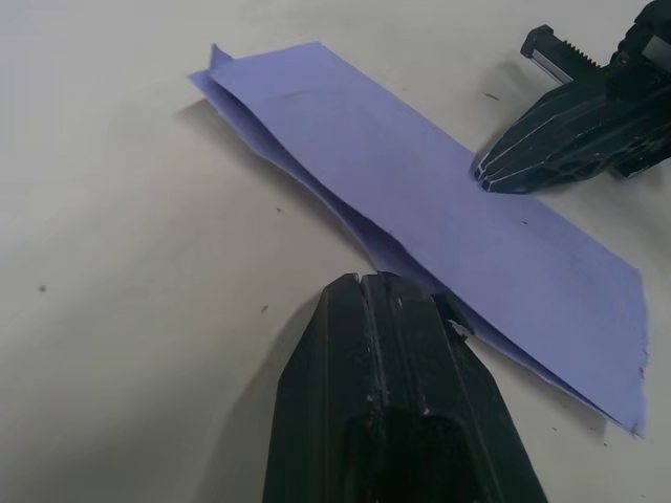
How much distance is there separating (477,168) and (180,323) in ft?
0.342

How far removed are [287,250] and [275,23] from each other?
9.4 centimetres

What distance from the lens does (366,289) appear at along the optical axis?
77 millimetres

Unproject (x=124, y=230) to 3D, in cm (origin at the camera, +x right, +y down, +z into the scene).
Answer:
(-4.8, -0.5, 9.3)

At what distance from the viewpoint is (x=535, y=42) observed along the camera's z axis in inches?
6.75

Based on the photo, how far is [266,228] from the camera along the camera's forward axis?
10.4cm

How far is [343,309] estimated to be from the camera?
0.229 feet

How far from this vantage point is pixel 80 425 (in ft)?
0.238

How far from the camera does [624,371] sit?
0.106 metres

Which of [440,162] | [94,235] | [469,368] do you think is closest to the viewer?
[469,368]

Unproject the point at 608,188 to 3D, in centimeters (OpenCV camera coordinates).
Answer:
(11.0, -2.5, 16.4)

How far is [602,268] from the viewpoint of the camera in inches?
5.24

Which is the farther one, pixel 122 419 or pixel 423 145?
pixel 423 145

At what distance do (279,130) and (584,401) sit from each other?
0.104 meters

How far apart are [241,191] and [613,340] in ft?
0.356

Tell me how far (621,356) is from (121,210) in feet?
0.434

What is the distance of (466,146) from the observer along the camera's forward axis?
14.6 cm

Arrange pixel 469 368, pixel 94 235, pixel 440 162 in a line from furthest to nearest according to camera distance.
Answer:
pixel 440 162 → pixel 94 235 → pixel 469 368

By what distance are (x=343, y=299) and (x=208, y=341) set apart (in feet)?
0.105

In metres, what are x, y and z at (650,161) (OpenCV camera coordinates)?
(0.123, -0.035, 0.160)

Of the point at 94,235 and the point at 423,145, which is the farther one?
the point at 423,145

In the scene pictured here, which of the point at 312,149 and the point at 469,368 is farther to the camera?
the point at 312,149

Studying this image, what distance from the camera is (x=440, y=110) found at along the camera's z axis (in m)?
0.153
